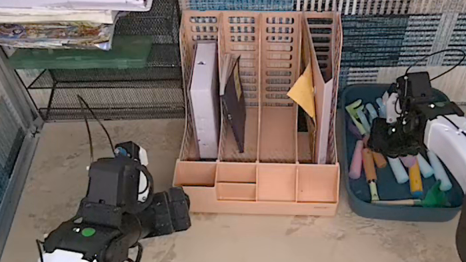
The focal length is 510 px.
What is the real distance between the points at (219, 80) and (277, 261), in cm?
38.5
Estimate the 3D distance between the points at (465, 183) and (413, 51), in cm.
52.5
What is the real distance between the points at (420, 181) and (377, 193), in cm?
9.7
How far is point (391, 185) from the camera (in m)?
1.09
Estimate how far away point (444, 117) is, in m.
0.81
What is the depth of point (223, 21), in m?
1.06
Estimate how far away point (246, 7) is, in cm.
105.8
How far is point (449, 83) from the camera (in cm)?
122.7
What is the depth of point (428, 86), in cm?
95.3
